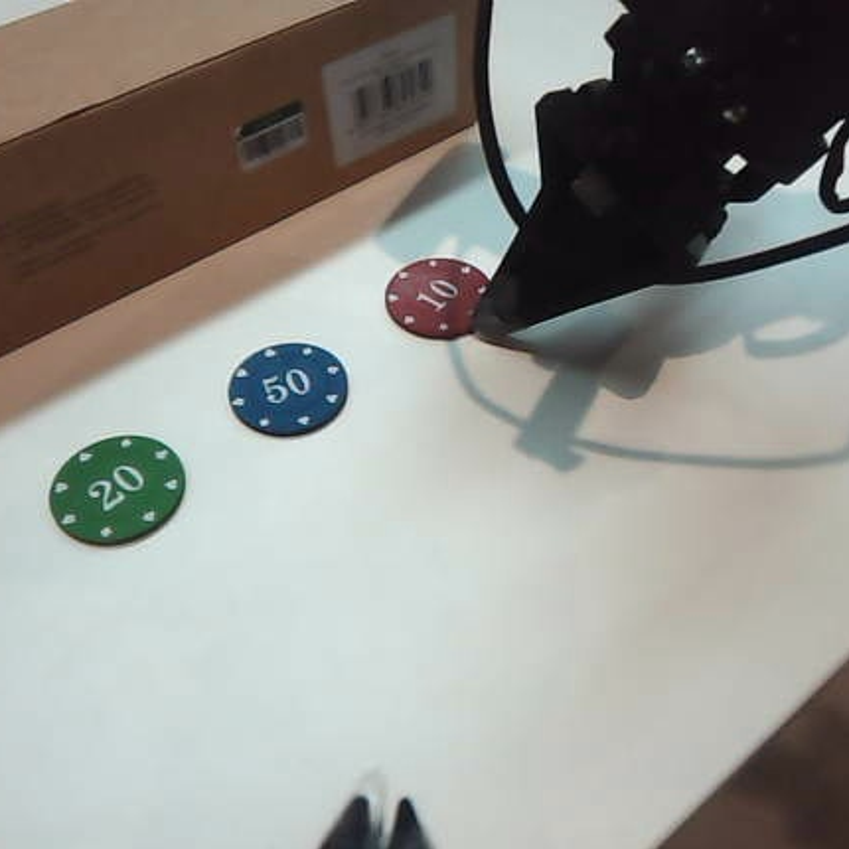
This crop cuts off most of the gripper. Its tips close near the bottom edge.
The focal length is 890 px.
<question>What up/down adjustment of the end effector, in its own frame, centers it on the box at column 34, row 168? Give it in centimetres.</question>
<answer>Up 2.9 centimetres.</answer>
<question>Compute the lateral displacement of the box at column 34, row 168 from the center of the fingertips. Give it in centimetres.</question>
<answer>Left 12.1 centimetres.</answer>
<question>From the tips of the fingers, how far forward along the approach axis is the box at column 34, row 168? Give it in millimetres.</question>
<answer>213 millimetres.</answer>
